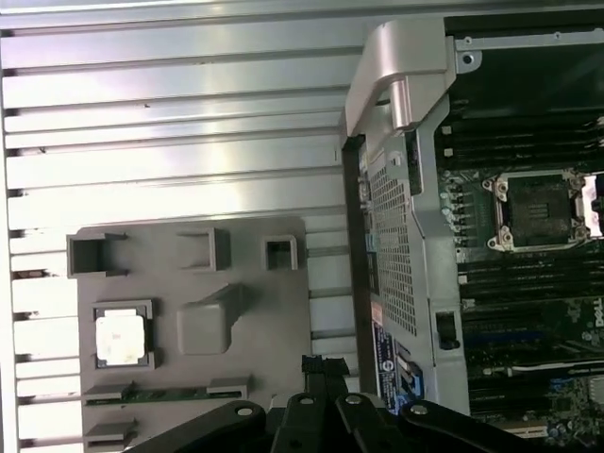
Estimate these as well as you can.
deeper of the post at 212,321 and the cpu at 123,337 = cpu
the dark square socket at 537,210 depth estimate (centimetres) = 35.0
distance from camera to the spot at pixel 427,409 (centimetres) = 11.1
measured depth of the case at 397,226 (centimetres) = 24.4
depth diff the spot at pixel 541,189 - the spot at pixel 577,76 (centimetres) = 8.1
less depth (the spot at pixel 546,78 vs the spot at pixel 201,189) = spot at pixel 546,78
